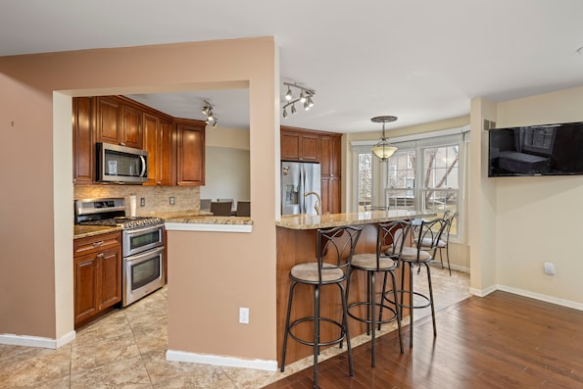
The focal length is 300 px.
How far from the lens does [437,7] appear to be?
1.83m

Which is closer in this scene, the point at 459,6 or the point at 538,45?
the point at 459,6

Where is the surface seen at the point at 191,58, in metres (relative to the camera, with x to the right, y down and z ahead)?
(-0.75, -1.03, 2.27)

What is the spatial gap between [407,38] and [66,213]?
10.1ft

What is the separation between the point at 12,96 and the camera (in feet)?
8.20

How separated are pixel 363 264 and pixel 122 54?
250 centimetres

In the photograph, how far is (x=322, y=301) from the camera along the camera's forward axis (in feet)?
8.08

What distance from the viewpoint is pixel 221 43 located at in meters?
2.22

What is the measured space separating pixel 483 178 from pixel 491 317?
1611mm

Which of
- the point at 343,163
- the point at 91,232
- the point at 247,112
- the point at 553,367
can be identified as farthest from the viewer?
the point at 343,163

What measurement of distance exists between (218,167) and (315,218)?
3.59 metres

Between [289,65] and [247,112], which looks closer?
[289,65]

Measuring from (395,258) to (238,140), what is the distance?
363 cm

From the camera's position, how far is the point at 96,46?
233 centimetres

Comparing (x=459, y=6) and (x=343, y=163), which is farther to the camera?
(x=343, y=163)

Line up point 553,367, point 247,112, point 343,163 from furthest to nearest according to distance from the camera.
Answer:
1. point 343,163
2. point 247,112
3. point 553,367

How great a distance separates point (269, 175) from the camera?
217 cm

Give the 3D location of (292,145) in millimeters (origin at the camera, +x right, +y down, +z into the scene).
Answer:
(18, -868, 5336)

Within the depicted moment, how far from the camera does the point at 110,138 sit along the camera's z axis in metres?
3.29

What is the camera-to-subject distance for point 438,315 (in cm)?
312

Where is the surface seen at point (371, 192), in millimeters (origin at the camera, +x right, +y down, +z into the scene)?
(1575, -38, 5902)

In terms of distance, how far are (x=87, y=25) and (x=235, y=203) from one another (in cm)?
393

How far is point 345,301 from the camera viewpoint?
2156 millimetres
